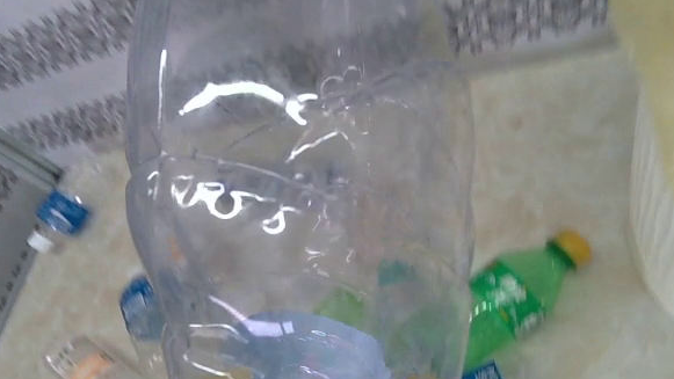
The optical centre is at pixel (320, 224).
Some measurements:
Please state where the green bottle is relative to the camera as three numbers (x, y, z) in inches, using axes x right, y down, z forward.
(5.9, 2.0, 13.8)
